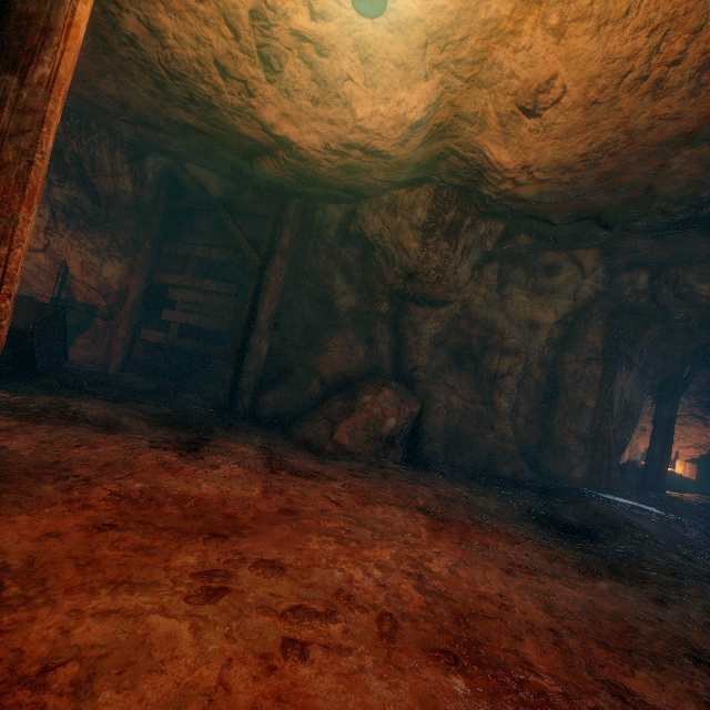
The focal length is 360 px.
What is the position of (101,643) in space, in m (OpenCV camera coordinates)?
(-0.98, 1.12, 1.38)

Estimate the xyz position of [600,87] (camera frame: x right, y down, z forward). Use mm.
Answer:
(2450, -2671, 3539)

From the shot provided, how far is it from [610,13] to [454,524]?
4.84 metres

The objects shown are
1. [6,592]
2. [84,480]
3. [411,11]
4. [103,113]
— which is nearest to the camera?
[6,592]

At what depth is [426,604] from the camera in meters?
2.11

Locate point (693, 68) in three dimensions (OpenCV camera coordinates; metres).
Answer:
(3.06, -2.59, 3.21)

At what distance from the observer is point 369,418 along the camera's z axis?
5930 mm

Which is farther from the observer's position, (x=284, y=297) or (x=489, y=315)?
(x=284, y=297)

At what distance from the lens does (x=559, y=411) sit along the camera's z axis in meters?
8.76

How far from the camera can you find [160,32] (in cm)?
386

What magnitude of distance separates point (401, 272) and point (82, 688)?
664 centimetres

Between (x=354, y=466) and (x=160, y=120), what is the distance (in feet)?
22.8

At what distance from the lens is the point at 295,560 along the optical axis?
226 cm

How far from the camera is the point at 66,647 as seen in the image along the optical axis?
1.33 m

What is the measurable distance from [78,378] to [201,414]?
7.36 ft

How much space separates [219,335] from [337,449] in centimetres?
533

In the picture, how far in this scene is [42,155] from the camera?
4.17ft

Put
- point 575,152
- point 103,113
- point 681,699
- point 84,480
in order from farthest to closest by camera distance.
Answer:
point 103,113, point 575,152, point 84,480, point 681,699

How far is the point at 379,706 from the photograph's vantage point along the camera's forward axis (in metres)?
1.32

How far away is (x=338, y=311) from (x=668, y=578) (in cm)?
679

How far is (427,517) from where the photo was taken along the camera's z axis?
11.8ft

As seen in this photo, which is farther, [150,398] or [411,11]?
[150,398]
